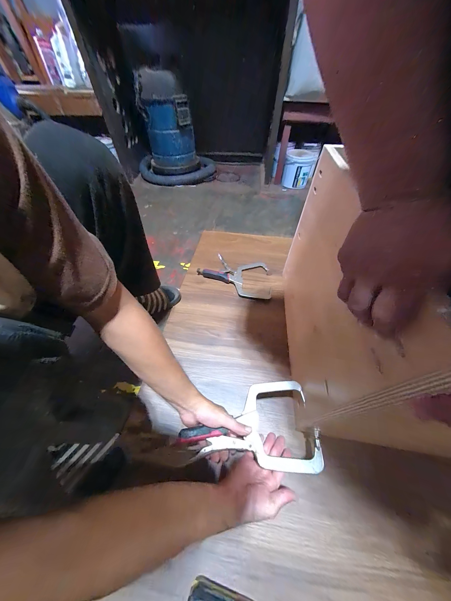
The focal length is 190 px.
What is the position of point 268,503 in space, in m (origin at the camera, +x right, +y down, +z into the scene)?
(0.074, 0.350, 0.327)

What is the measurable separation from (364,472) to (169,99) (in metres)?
1.923

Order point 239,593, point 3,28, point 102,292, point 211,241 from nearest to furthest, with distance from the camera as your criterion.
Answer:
point 102,292 → point 239,593 → point 211,241 → point 3,28

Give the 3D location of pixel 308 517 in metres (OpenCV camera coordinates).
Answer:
(0.163, 0.426, 0.373)

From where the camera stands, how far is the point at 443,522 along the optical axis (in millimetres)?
372

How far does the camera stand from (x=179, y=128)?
129.4 centimetres

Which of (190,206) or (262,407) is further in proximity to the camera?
(190,206)

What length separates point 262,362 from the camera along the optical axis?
0.560m

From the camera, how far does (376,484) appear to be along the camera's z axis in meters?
0.403

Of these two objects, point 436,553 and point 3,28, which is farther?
point 3,28

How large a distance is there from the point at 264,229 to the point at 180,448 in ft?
3.414

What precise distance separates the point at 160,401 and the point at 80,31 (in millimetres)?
1878

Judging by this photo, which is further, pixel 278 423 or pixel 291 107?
pixel 291 107

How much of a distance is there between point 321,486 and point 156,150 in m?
1.977

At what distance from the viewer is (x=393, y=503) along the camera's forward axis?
385mm

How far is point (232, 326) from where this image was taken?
636 mm

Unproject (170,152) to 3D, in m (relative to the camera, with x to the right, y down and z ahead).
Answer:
(-0.408, -1.101, 1.413)

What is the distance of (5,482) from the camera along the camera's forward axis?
0.347m

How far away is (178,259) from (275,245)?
0.470 meters

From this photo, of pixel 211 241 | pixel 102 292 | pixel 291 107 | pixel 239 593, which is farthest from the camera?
pixel 291 107

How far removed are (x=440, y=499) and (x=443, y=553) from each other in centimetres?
8.1

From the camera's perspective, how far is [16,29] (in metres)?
1.317

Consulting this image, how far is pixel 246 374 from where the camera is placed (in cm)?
54.0
